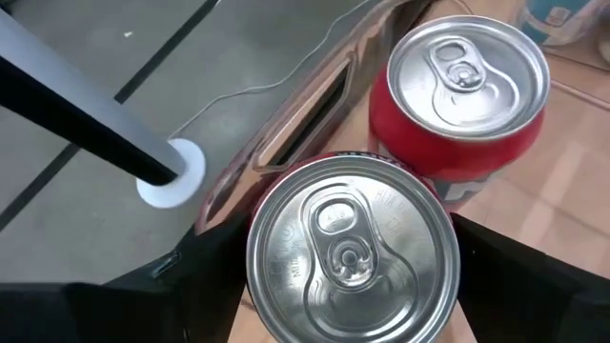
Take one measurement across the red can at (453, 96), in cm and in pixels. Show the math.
True size ≈ 6.0 cm
Opposite edges: (393, 50), (525, 152)
Size in pixels = √((525 − 393)² + (152 − 50)²) = 167 px
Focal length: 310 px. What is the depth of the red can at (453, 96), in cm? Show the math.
Distance from the camera = focal length × true size ÷ size in pixels = 310 × 6.0 ÷ 167 = 11.1 cm
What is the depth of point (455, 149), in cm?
10.4
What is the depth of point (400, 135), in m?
0.113
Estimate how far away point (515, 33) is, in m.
0.111
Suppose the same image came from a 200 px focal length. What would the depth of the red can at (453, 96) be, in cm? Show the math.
Distance from the camera = focal length × true size ÷ size in pixels = 200 × 6.0 ÷ 167 = 7.2 cm
